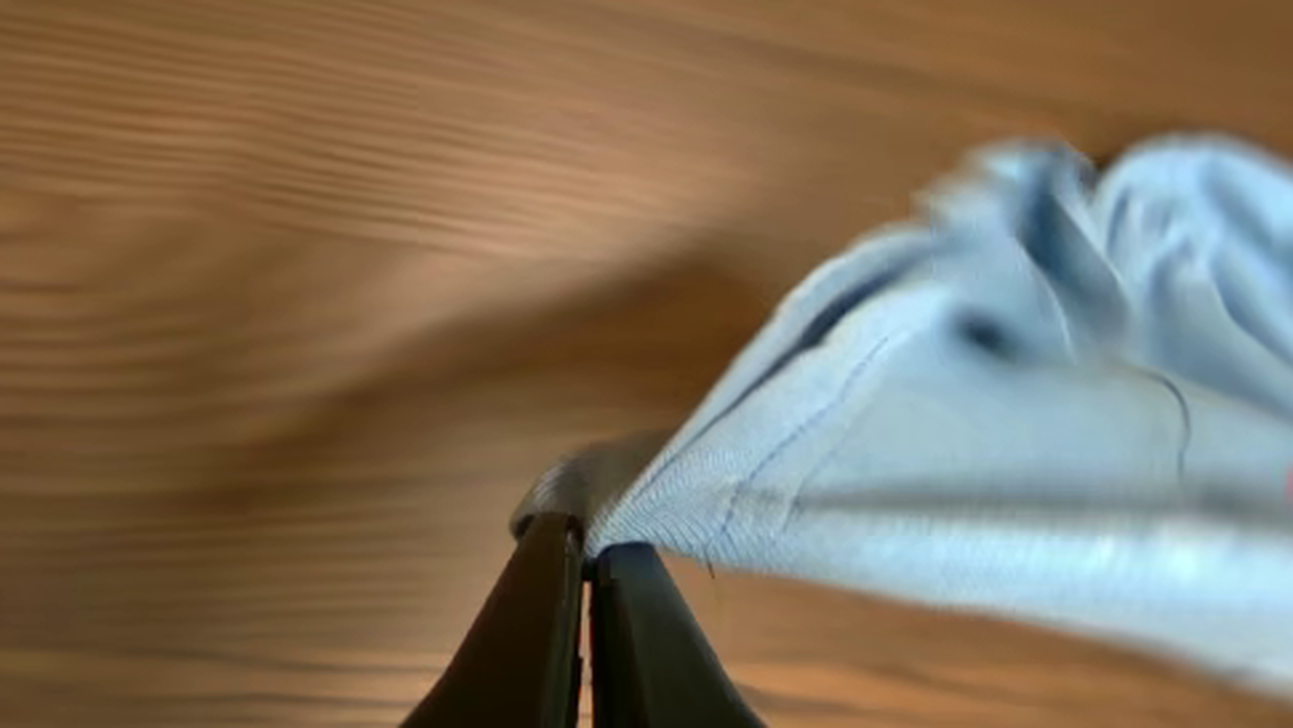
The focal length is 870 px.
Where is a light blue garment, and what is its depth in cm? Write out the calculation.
Position in the image: (1073, 420)
Edges: (982, 608), (1081, 158)
Size in pixels = sqrt((1081 - 982)**2 + (608 - 158)**2) = 461 px
Actual size ~ 17.3 cm
Distance from the camera = focal length * actual size / size in pixels = 870 * 17.3 / 461 = 32.6 cm
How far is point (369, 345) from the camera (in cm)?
26.3
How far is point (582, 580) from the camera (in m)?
0.08
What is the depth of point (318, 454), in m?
0.26
